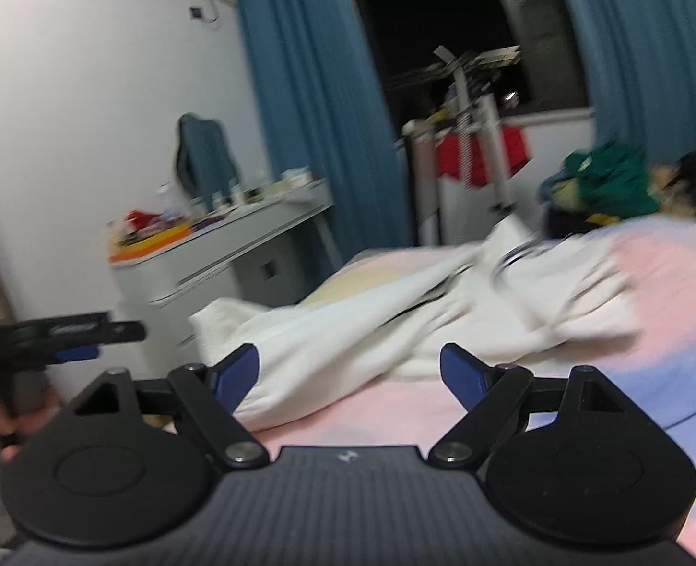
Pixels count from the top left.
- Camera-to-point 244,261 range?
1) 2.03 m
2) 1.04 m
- 1) 2.03 m
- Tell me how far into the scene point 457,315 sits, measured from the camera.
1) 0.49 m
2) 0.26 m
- 1) 0.49 m
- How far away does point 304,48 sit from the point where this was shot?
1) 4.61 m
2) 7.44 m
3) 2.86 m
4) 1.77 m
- 4) 1.77 m
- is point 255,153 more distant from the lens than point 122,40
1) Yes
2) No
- 1) Yes
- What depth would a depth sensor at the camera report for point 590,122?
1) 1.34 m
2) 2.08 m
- 1) 1.34 m
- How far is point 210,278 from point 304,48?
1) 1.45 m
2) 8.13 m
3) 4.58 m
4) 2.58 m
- 1) 1.45 m
